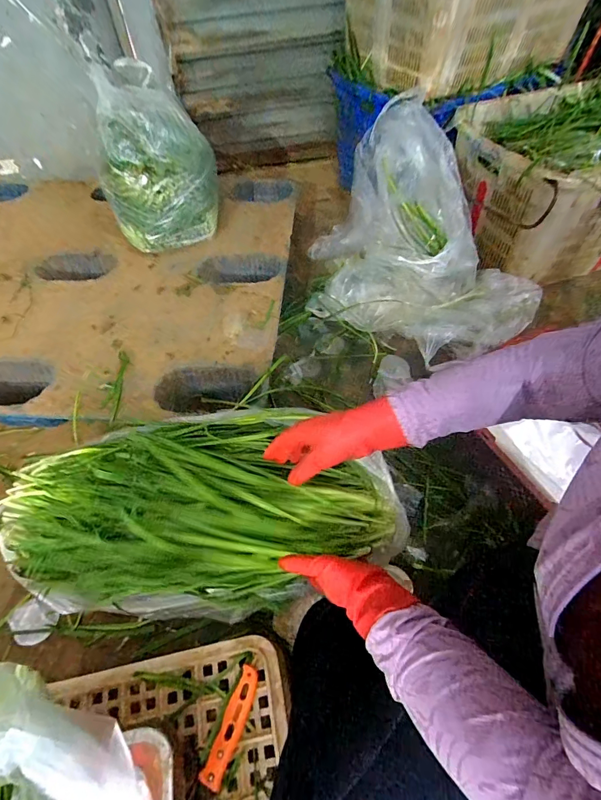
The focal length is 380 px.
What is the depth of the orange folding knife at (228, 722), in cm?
45.2
